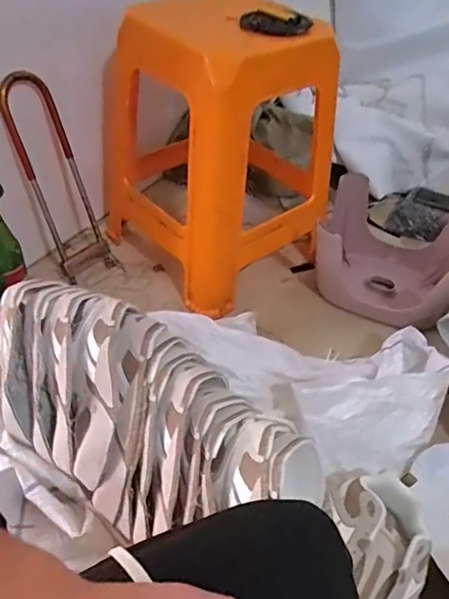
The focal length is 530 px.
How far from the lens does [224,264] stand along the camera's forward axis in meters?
1.010

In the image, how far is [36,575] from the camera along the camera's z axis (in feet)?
0.770

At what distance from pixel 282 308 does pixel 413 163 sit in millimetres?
597

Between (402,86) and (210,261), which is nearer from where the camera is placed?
(210,261)

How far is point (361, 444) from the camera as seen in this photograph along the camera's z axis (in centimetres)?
73.8

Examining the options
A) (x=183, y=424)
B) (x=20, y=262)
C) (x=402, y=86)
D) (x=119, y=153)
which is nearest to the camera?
(x=183, y=424)

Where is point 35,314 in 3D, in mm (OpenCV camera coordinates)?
(-243, 20, 689)

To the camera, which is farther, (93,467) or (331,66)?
(331,66)

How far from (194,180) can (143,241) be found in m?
0.213

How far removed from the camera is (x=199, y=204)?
0.950m

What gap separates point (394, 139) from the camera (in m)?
1.321

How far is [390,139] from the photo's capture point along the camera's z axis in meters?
1.319

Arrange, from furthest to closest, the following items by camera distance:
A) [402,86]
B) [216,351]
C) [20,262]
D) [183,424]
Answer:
[402,86] → [20,262] → [216,351] → [183,424]

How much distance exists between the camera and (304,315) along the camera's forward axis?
1036 millimetres

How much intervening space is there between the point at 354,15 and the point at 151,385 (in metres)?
1.169

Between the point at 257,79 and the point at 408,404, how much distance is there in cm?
53.7

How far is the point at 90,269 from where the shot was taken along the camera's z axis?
1.042 meters

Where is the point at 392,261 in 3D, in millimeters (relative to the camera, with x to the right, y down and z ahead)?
(383, -86, 1212)

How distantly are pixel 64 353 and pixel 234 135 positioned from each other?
0.451 metres

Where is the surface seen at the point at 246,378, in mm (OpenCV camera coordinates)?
(32, 118, 786)

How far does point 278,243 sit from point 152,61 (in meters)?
0.403

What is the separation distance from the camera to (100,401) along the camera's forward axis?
62.9 centimetres

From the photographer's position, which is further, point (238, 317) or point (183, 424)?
point (238, 317)
